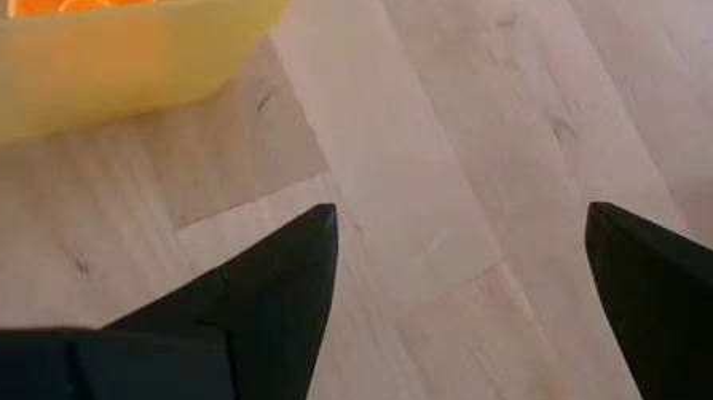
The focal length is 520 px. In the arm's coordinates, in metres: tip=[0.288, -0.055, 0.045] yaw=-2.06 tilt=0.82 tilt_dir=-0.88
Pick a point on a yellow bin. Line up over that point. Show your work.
Yellow bin: at (5, 78)
Spot straight below the gripper: (376, 259)
Offset right in the image ≈ -0.087 m
Offset up in the image ≈ 0.019 m
Image right, in the arm's axes = (cos(yaw), sin(yaw)) = (cos(-2.06), sin(-2.06)) = (-0.470, -0.883)
Image up, in the arm's axes = (-sin(yaw), cos(yaw)) = (0.883, -0.470)
Move = offset right × image right + offset up × image up = -0.087 × (-0.470, -0.883) + 0.019 × (0.883, -0.470) = (0.058, 0.068) m
New position = tip + move = (0.288, -0.055) + (0.058, 0.068) = (0.346, 0.013) m
Length of the move = √(0.058² + 0.068²) = 0.089 m
Lined up before moving (within 0.02 m)? 0.089 ≥ 0.02, so no
